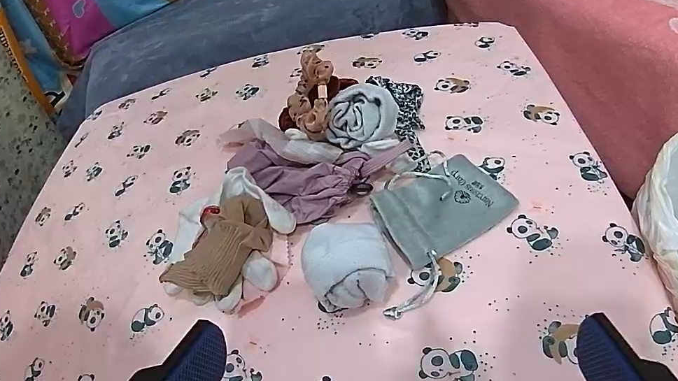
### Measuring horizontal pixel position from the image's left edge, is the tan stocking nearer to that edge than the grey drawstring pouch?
Yes

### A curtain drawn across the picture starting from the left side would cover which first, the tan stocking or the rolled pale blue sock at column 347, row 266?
The tan stocking

